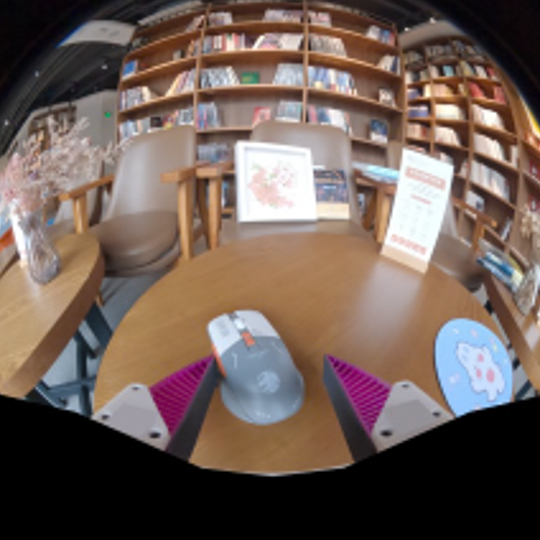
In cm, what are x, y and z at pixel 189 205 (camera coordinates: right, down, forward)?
(-27.8, -22.6, 71.7)

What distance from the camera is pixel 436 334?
22.9cm

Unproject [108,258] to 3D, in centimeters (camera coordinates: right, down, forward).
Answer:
(-51.3, -3.9, 56.8)

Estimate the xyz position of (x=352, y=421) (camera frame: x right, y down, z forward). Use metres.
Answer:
(0.038, 0.070, 0.079)

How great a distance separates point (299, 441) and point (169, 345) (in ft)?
0.53

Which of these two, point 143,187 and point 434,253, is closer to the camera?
point 434,253

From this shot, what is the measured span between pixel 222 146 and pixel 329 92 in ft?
3.20

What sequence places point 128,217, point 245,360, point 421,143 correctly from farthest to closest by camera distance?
point 421,143
point 128,217
point 245,360

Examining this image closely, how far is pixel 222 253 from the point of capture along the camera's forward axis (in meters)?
0.38

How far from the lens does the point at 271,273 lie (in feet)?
1.10

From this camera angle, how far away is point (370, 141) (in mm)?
1518

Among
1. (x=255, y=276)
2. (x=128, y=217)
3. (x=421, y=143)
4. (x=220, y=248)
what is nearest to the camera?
(x=255, y=276)

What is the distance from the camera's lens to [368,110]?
149.3 cm

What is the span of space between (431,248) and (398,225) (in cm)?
8.1

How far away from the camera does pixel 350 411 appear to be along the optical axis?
85 millimetres

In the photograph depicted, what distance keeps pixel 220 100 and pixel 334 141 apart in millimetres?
1392

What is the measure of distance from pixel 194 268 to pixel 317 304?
194 mm

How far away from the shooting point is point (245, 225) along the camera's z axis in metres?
0.72

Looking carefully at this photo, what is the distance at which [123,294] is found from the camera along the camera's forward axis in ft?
3.52

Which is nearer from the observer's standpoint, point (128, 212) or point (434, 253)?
point (434, 253)

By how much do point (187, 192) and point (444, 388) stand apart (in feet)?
2.66

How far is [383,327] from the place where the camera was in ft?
0.81

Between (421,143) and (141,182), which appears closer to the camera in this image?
(141,182)
